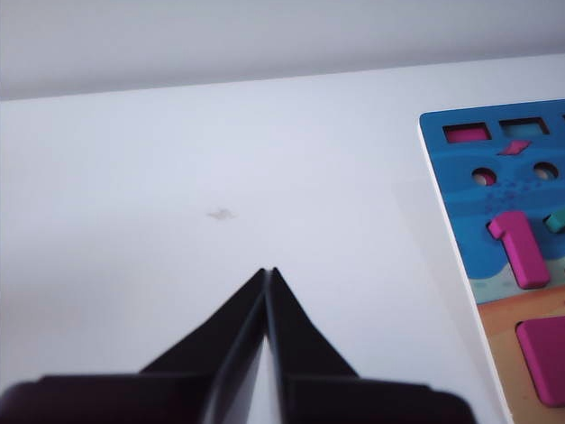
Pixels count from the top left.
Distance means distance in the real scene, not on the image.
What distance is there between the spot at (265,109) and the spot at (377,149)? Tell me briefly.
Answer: Close to 5.6 in.
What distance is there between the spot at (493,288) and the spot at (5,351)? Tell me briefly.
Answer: Close to 12.6 in.
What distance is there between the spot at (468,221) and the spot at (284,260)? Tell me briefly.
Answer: Close to 5.3 in.
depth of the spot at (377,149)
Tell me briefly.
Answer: Roughly 15.0 in from the viewpoint.
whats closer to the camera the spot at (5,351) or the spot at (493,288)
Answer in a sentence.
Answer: The spot at (493,288) is the nearer one.
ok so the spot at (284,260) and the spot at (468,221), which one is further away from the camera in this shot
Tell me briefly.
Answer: The spot at (284,260), I'd say.
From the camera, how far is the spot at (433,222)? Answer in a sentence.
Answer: That's 12.8 in.
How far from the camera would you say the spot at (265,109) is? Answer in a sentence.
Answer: The depth is 17.9 in.
